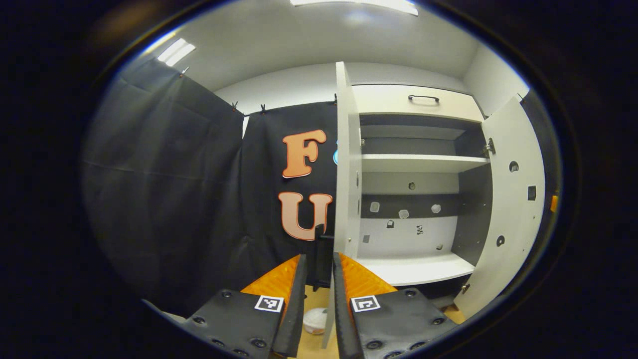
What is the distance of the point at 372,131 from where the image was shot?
1.881 ft

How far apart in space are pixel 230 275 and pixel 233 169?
2.251 ft

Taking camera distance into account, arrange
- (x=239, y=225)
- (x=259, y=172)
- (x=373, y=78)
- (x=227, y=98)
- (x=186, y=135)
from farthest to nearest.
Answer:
1. (x=227, y=98)
2. (x=373, y=78)
3. (x=259, y=172)
4. (x=239, y=225)
5. (x=186, y=135)

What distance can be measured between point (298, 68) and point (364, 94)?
211.5cm

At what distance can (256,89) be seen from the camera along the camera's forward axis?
6.286 feet

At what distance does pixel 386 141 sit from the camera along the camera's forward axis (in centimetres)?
64.9

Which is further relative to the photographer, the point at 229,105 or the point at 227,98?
the point at 227,98

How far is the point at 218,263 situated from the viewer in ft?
1.978

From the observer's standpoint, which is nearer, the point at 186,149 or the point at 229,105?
the point at 186,149

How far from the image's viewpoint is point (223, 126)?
0.784m

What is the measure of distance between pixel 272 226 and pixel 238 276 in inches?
16.44

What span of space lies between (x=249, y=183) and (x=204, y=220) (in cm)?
36.1

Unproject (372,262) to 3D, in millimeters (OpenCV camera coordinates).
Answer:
(246, 420, 615)

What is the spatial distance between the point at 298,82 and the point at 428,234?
2.305 meters

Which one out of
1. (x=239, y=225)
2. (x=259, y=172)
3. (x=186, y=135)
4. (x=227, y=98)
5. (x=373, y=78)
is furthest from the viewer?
(x=227, y=98)

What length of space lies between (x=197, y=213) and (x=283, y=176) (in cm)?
52.0

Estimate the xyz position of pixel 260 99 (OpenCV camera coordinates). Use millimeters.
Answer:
(-811, -1320, 1873)

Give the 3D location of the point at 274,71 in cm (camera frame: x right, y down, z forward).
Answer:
(-69.9, -201.3, 191.5)

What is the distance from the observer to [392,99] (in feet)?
1.340

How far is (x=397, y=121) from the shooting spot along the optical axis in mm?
449

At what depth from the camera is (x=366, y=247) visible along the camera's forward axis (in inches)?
26.07

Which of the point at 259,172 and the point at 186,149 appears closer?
the point at 186,149

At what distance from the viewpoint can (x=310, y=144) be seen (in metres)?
0.869
